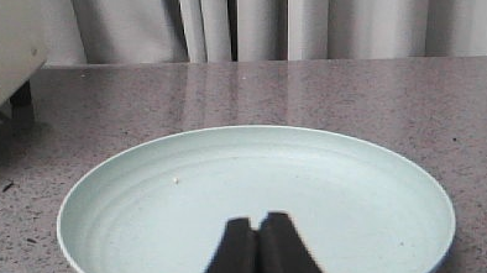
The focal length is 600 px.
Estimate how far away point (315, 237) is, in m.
0.322
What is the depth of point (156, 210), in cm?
34.6
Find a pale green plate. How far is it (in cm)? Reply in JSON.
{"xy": [141, 220], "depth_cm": 33.7}
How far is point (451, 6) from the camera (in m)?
0.709
